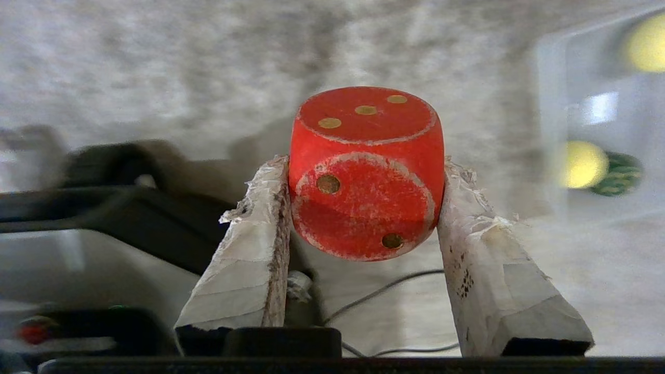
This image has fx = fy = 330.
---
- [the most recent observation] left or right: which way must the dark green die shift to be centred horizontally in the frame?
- left
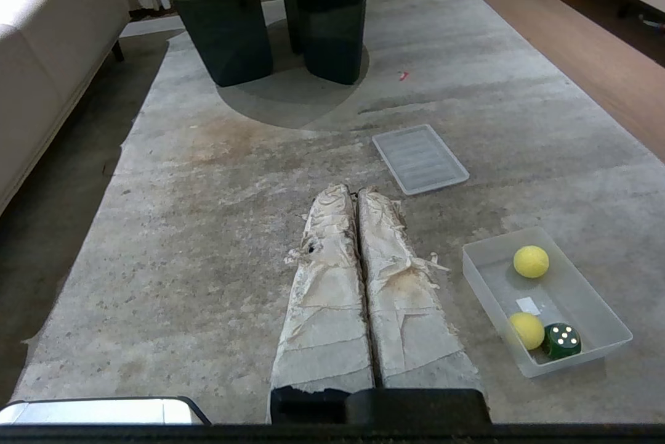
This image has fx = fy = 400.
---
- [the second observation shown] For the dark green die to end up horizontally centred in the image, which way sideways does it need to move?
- left
